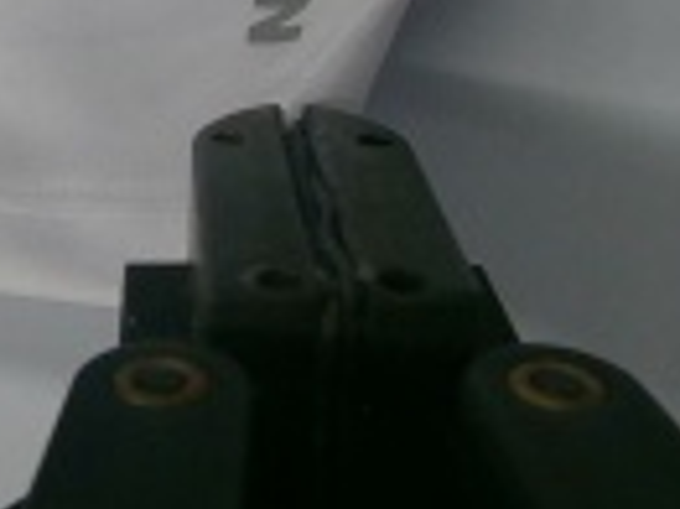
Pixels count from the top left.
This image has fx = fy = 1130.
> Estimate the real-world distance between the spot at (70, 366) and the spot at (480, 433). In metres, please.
A string stretched from the spot at (70, 366) to the spot at (480, 433) would measure 0.089 metres.
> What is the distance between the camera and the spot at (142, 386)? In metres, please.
Relative to the camera, the spot at (142, 386) sits at a depth of 0.071 metres.
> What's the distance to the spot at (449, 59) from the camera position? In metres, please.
Measured from the camera, the spot at (449, 59) is 0.134 metres away.
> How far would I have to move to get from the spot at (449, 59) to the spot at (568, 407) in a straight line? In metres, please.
The segment joining the spot at (449, 59) and the spot at (568, 407) has a length of 0.071 metres.
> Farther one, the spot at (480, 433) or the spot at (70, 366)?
Measured from the camera, the farther of the spot at (480, 433) and the spot at (70, 366) is the spot at (70, 366).
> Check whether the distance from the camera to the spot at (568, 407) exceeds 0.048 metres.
yes
